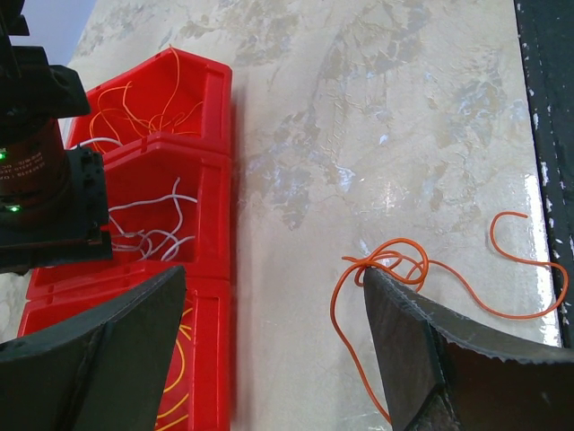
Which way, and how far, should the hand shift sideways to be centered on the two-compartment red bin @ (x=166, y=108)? left 14.0 centimetres
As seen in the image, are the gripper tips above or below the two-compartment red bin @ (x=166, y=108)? below
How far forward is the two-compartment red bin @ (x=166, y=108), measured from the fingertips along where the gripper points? 29.4 centimetres
